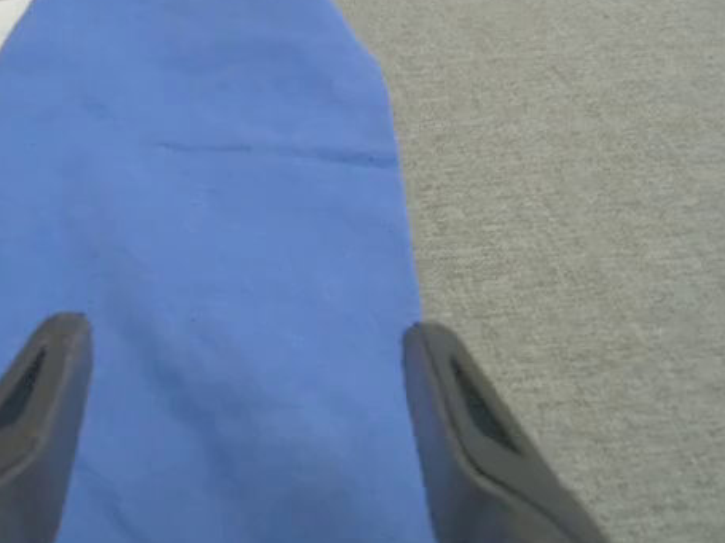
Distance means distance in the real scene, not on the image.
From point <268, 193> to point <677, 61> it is 12.2 cm.
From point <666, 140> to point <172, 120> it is 11.7 cm.
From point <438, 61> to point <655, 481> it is 12.5 cm.
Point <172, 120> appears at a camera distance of 18.8 cm.
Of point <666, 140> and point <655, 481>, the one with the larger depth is point <666, 140>.
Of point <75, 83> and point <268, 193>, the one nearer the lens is point <268, 193>.
